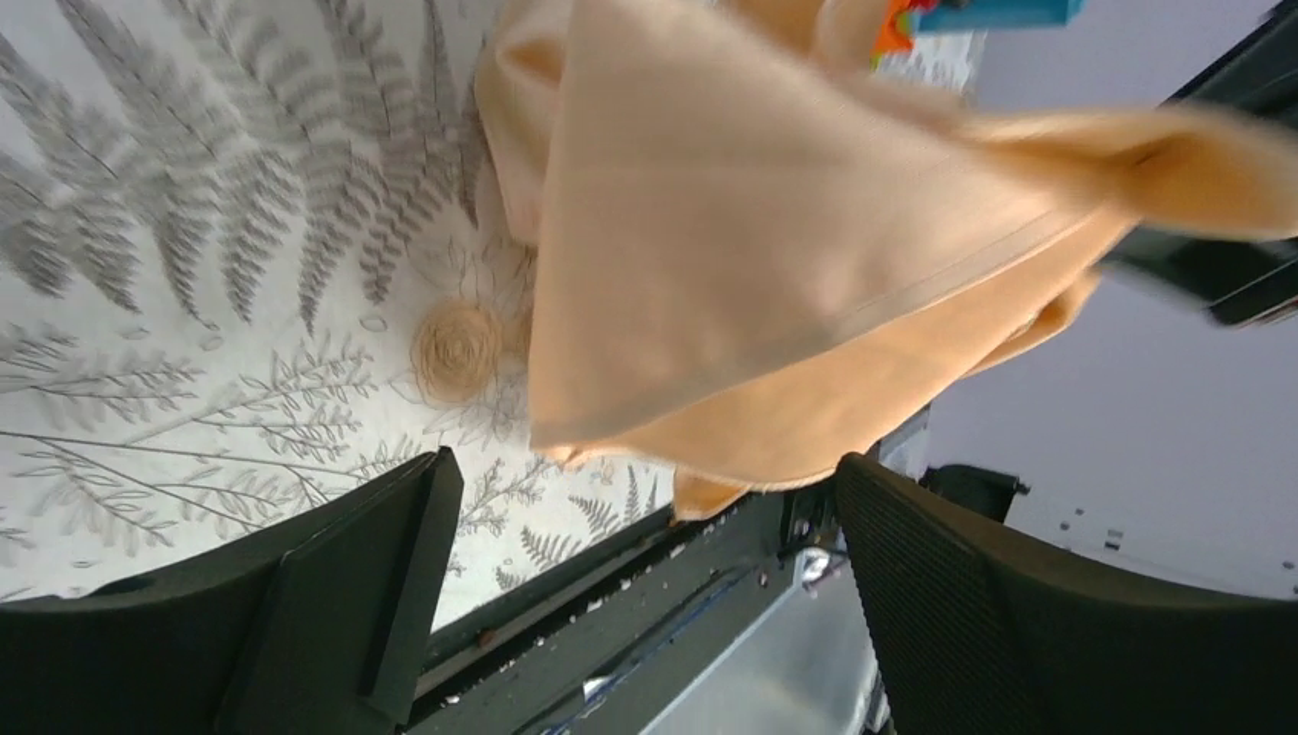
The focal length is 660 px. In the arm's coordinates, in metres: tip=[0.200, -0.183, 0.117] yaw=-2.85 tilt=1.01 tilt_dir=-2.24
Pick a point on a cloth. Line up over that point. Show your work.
Cloth: pixel (818, 238)
Spot straight below the gripper: (569, 430)
Error right in the picture ~ 0.019 m
Error up in the picture ~ 0.050 m
Picture right, in the arm's axes = (cos(yaw), sin(yaw)) = (cos(-2.85), sin(-2.85)) = (-0.958, -0.287)
Picture up, in the arm's axes = (-sin(yaw), cos(yaw)) = (0.287, -0.958)
Move = error right * picture right + error up * picture up = 0.019 * (-0.958, -0.287) + 0.050 * (0.287, -0.958) = (-0.004, -0.053) m
Target = tip + move = (0.200, -0.183) + (-0.004, -0.053) = (0.196, -0.236) m
Distance to move = sqrt((-0.004)**2 + (-0.053)**2) = 0.053 m
Lined up before moving (within 0.02 m)? 0.053 >= 0.02, so no
